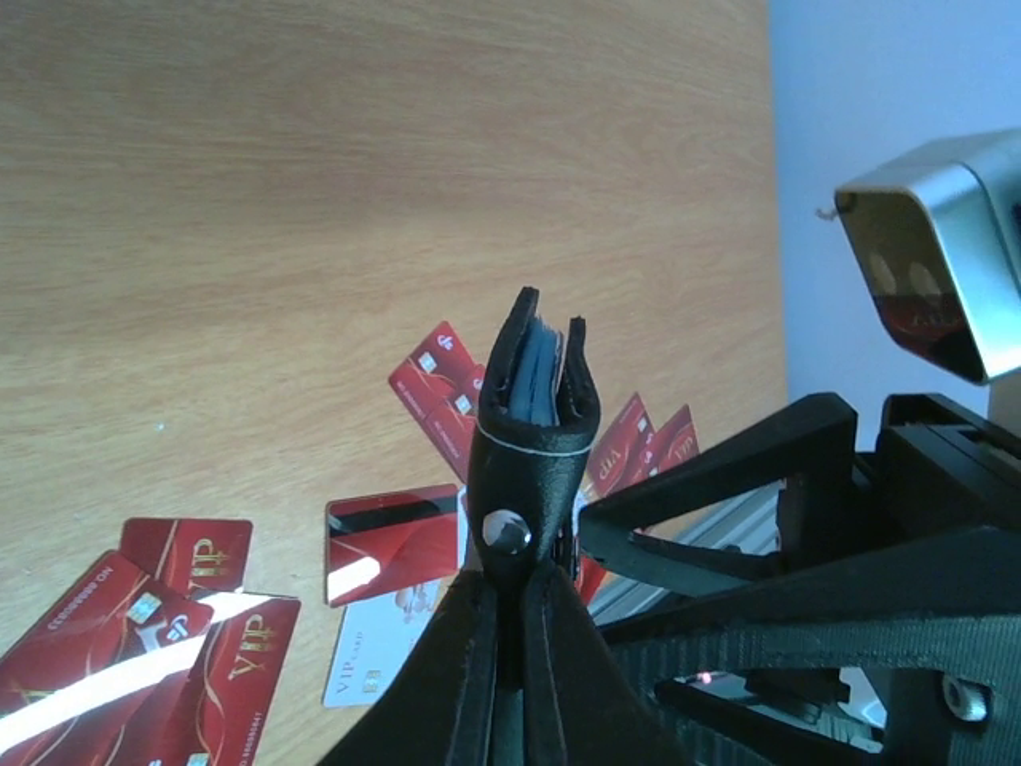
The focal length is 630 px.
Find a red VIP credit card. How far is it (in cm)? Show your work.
Location: (391, 541)
Endpoints: (384, 495), (398, 590)
Apparent span = √((398 − 384)² + (590 − 495)²) = 96 px
True span ≈ 5.5 cm
Distance = focal length × true span / apparent span = 630 × 5.5 / 96 = 36.1 cm
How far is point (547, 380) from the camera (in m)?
0.10
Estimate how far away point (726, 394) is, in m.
0.61
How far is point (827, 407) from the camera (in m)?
0.17
